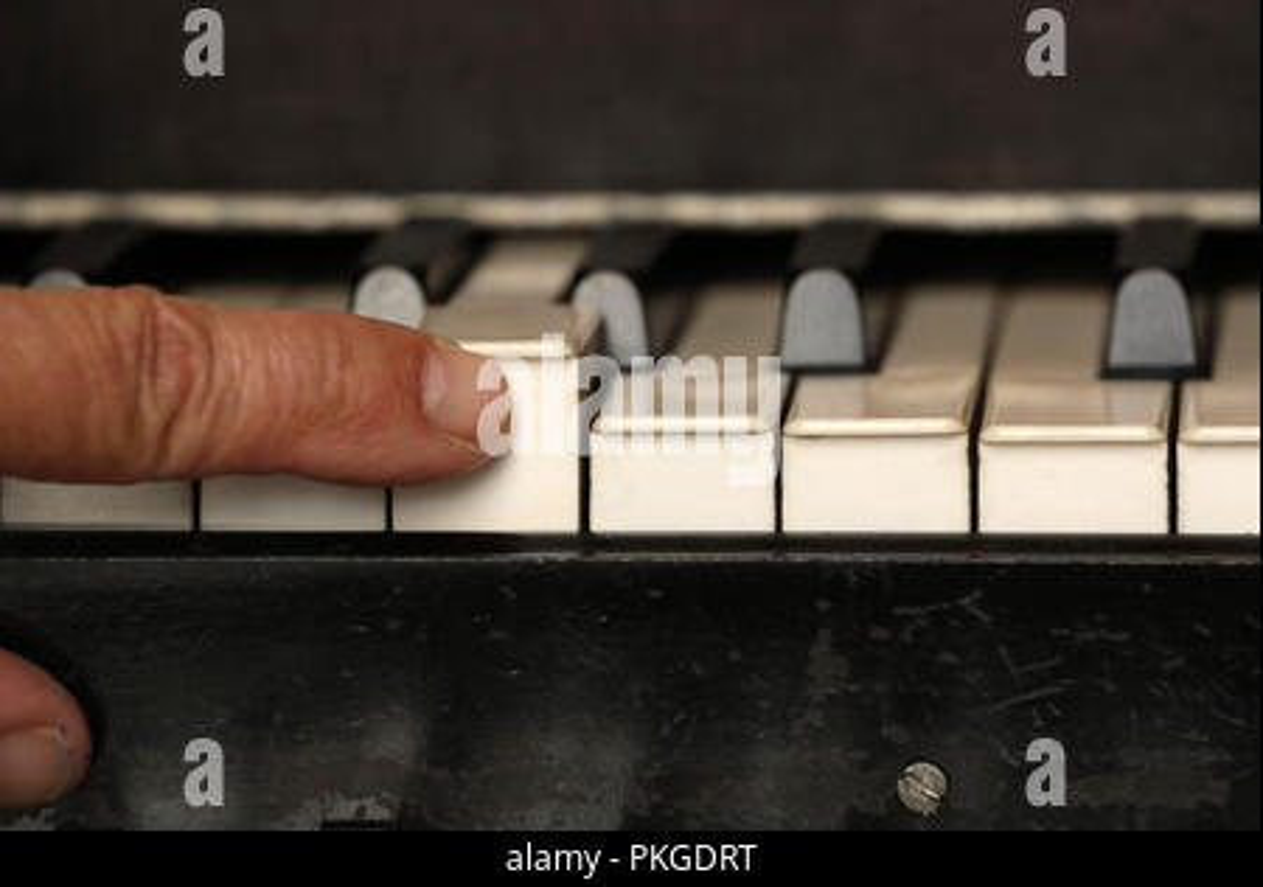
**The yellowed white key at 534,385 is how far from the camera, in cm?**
48.4 centimeters

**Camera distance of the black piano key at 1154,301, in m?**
0.504 meters

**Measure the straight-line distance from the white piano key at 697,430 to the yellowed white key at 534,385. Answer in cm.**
2.2 centimeters

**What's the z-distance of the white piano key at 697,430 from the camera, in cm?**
47.8 centimeters

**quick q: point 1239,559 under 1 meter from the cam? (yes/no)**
yes

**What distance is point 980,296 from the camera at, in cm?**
54.2 centimeters

